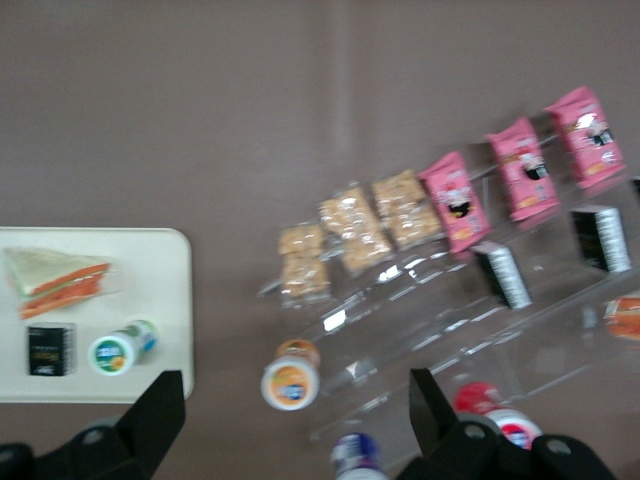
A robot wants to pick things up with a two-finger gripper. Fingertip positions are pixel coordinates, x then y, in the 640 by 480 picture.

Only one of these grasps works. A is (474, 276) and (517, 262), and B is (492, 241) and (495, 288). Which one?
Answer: A

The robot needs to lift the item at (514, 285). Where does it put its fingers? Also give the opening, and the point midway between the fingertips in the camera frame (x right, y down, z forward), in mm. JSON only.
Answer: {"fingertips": [[495, 310], [502, 237]], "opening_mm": 89, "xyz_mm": [208, 40, 459]}

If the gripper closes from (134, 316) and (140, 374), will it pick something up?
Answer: Yes

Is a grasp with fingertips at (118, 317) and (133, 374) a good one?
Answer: Yes

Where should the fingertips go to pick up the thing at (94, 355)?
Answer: [[108, 324], [140, 369]]

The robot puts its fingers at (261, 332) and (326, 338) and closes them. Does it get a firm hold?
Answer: No

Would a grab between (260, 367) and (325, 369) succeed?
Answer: Yes

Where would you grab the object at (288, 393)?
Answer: [[258, 367], [325, 382]]

